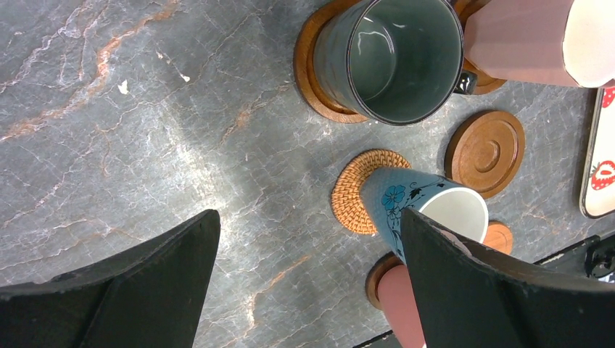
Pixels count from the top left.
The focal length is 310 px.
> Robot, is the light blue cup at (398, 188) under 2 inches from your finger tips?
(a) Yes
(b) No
(b) No
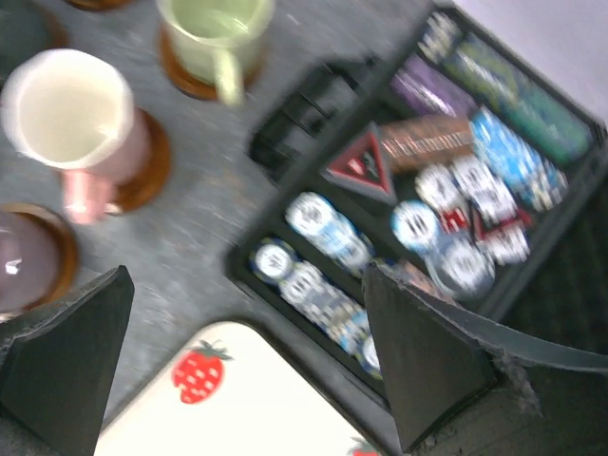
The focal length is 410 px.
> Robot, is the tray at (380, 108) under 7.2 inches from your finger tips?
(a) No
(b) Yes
(a) No
